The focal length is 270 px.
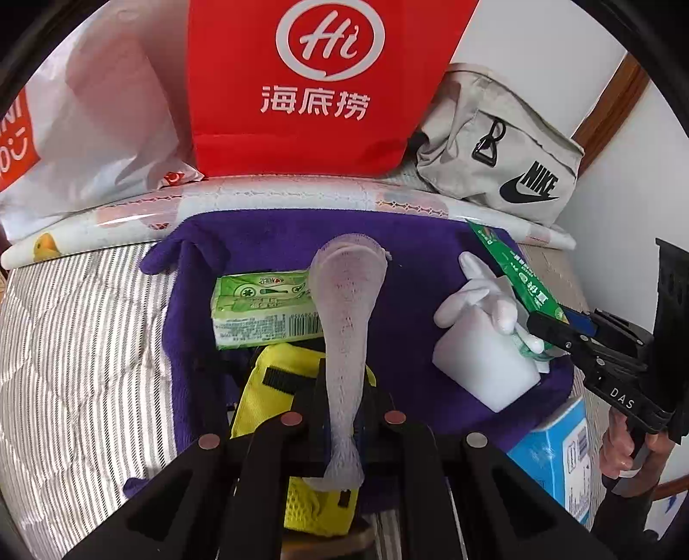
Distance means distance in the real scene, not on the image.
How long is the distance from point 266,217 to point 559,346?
0.775ft

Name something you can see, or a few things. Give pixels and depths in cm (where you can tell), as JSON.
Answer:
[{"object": "plain white wall", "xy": [538, 39]}, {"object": "white plastic shop bag", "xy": [95, 121]}, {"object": "striped quilted mattress", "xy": [82, 345]}, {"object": "red paper shopping bag", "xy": [319, 86], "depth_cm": 17.0}]

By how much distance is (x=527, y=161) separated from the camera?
242mm

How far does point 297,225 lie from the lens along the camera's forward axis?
195mm

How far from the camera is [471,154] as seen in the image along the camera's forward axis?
0.810 ft

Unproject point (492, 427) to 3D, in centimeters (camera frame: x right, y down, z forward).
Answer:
(12.4, 10.3, 17.1)

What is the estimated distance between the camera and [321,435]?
70 mm

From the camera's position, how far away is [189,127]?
0.189 meters

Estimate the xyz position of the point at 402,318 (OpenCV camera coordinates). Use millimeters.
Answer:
(51, 15, 212)

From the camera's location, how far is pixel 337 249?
119 millimetres

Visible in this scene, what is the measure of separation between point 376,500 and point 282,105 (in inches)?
11.68

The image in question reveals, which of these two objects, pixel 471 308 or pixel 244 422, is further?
pixel 471 308

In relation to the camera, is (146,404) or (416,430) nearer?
(416,430)

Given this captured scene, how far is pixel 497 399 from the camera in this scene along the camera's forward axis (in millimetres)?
172

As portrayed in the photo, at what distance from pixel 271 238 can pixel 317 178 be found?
7.5 cm

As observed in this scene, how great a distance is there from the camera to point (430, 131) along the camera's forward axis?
247mm

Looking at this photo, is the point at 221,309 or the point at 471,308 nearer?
the point at 221,309

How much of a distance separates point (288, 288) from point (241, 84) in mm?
177
